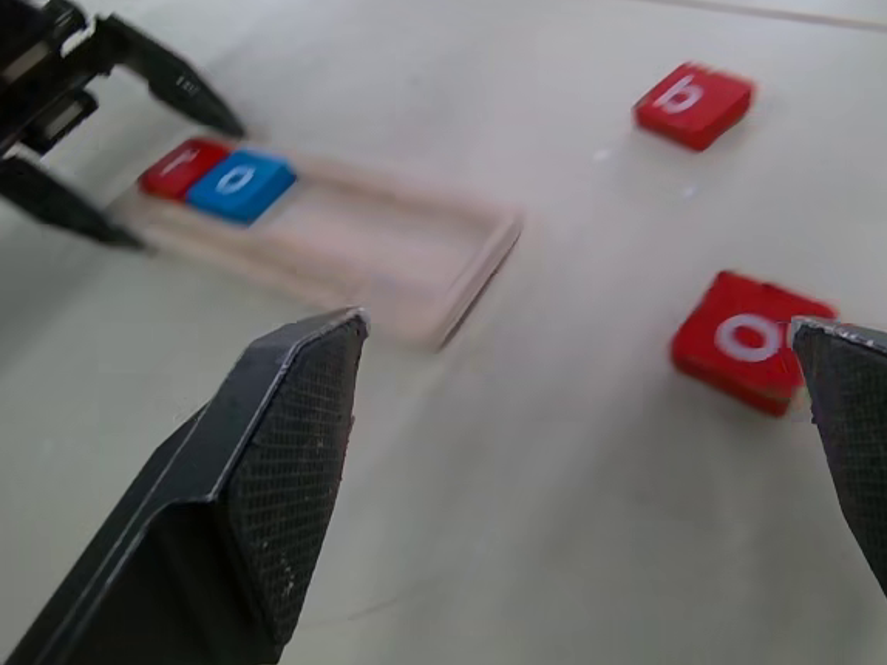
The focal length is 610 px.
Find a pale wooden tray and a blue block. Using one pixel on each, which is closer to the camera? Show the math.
Pale wooden tray: pixel (356, 237), depth ≈ 21.0 cm
Blue block: pixel (249, 181), depth ≈ 23.5 cm
Compare the depths: 21.0 < 23.5
Answer: pale wooden tray
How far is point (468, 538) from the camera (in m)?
0.140
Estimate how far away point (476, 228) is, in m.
0.198
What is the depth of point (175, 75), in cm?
26.0
